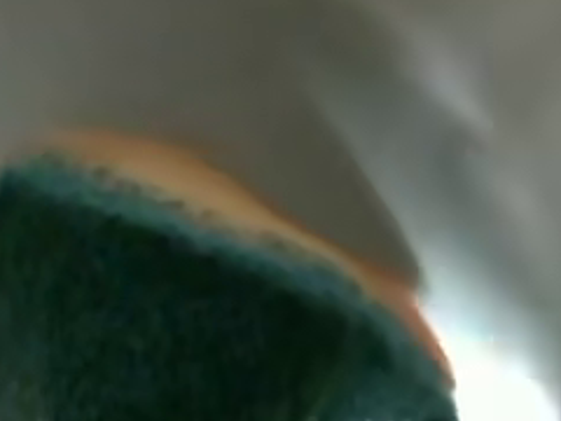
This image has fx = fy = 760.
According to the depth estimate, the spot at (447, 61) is 9.6 centimeters from the camera.
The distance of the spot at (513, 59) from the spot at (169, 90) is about 4.1 centimeters.
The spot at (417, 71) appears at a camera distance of 9.5 centimeters.
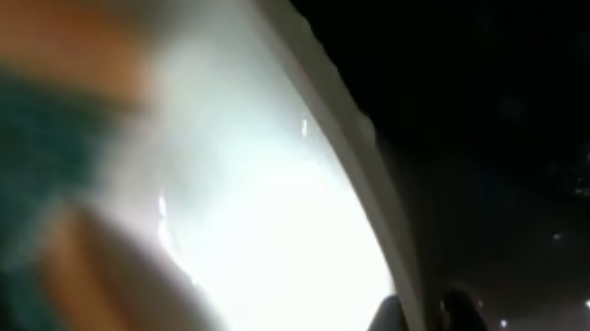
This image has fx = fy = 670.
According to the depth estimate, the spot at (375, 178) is 9.5 centimeters from the camera.
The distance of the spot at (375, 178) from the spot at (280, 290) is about 2.9 centimeters.
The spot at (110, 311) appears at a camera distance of 13.2 centimeters.
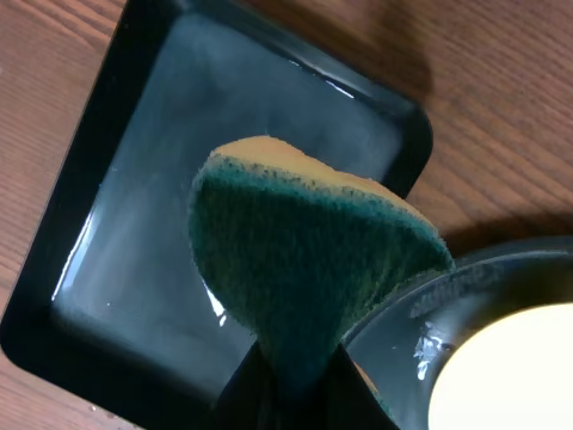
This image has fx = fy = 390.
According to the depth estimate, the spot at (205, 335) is 29.2 centimeters from the camera.
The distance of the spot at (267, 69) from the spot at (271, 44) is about 1.5 centimeters.
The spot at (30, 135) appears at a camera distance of 27.3 centimeters.
